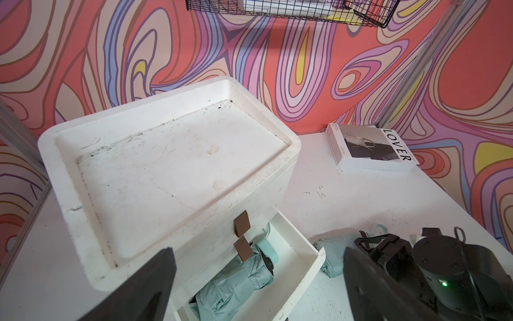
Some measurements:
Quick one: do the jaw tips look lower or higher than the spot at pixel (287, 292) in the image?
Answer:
higher
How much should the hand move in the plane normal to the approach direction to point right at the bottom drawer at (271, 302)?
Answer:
right: 2.6 cm, down: 29.7 cm
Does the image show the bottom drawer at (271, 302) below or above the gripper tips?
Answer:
below
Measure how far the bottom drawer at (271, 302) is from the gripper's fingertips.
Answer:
32.3 cm
